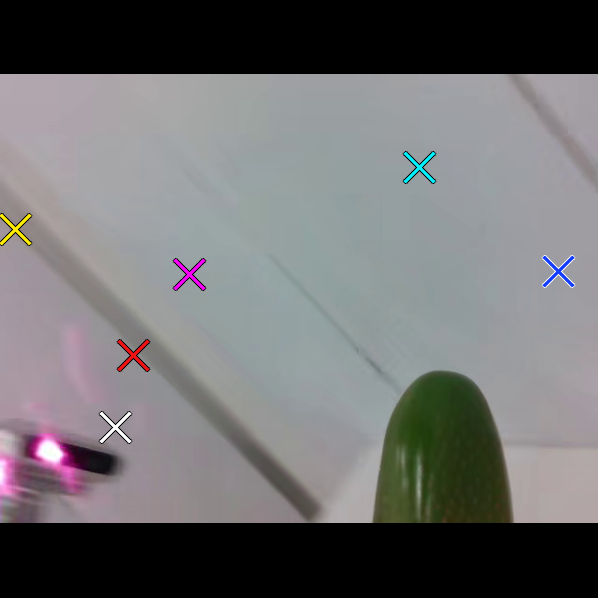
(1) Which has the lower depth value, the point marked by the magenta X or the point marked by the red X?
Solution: the point marked by the magenta X
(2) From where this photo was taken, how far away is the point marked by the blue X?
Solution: 0.381m
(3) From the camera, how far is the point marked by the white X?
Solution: 1.221m
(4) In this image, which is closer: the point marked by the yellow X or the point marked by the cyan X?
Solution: the point marked by the cyan X
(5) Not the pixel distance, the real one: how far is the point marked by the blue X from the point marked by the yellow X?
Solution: 1.084m
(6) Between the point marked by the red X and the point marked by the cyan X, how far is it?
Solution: 0.967m
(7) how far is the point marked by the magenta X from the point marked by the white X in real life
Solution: 0.570m
